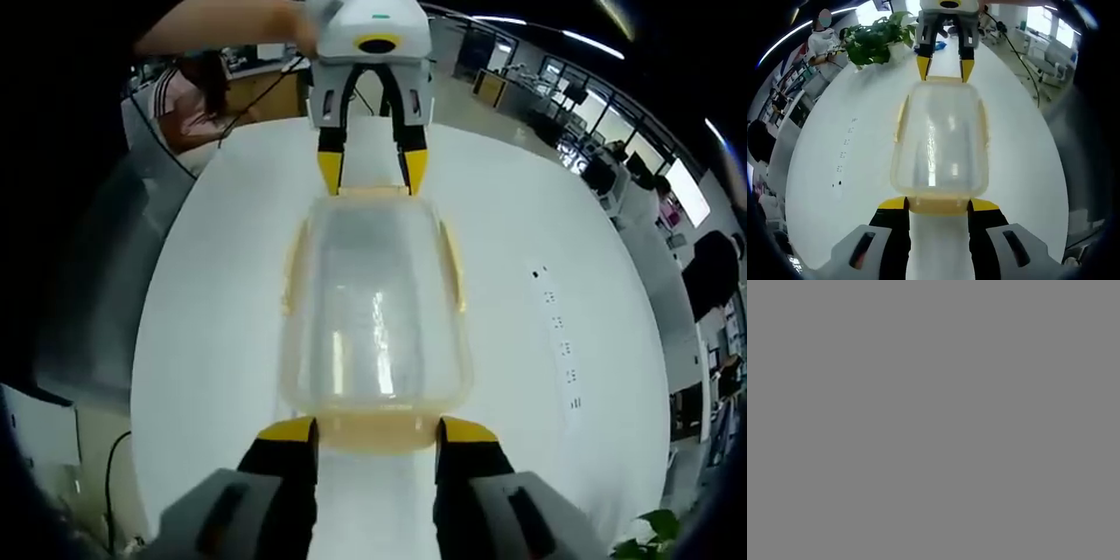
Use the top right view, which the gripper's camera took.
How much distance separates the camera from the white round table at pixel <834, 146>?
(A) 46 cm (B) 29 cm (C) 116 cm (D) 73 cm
(B)
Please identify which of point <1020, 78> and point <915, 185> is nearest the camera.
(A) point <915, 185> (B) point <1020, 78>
(A)
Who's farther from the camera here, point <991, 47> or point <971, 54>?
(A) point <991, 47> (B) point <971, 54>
(A)
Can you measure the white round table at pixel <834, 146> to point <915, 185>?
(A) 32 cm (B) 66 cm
(A)
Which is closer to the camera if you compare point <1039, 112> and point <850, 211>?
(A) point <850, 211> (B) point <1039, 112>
(A)
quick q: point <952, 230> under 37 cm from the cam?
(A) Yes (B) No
(A)
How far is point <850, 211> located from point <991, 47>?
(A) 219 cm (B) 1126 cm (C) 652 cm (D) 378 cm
(D)
